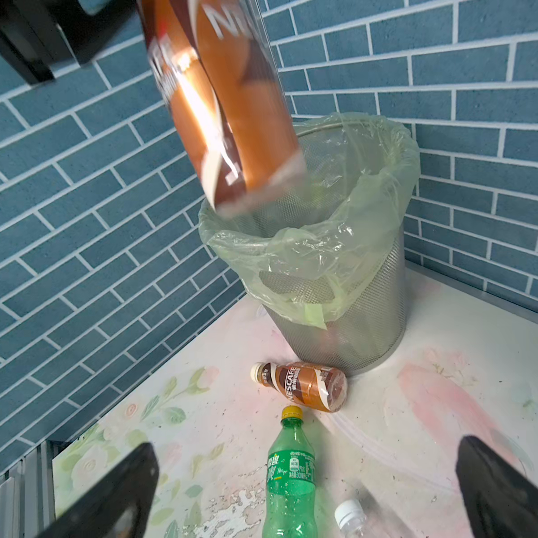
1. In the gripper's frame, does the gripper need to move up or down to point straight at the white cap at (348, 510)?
down
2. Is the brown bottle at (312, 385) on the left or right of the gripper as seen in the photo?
right
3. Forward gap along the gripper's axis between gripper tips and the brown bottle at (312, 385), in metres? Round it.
0.26 m
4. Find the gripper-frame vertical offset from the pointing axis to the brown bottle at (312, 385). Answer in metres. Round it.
0.23 m down
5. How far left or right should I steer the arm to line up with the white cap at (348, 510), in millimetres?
53 mm right
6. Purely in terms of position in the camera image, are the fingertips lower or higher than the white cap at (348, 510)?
higher
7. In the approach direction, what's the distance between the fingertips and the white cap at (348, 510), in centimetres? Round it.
14 cm
